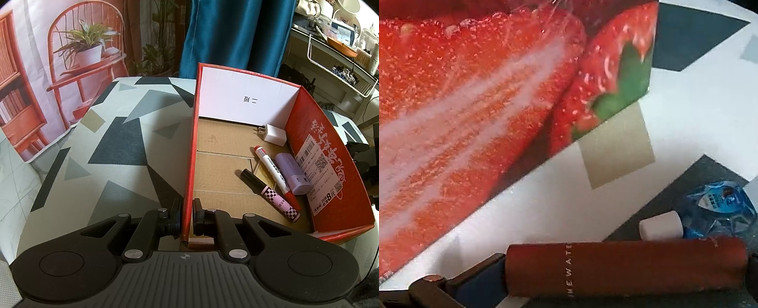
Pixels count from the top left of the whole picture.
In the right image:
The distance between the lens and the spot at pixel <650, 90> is 24.8 centimetres.
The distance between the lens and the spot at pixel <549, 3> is 14.3 centimetres.
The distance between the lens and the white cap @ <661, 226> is 15.8 centimetres.
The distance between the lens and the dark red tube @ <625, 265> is 11.7 centimetres.
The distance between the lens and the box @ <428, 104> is 13.1 centimetres.
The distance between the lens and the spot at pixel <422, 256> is 17.4 centimetres.
